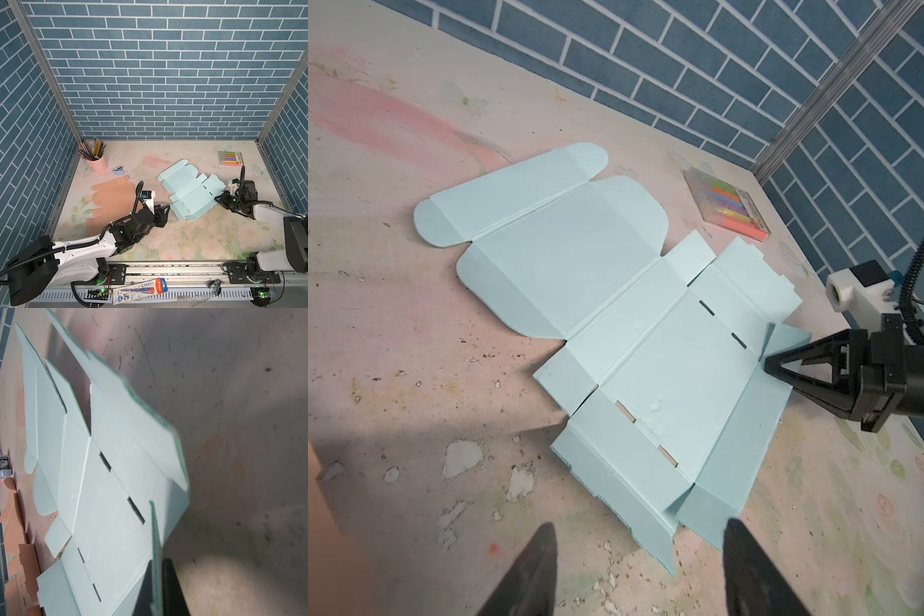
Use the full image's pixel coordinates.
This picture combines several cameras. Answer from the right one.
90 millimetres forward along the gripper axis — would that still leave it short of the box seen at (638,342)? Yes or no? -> Yes
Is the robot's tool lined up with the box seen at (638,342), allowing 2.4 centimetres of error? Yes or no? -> No
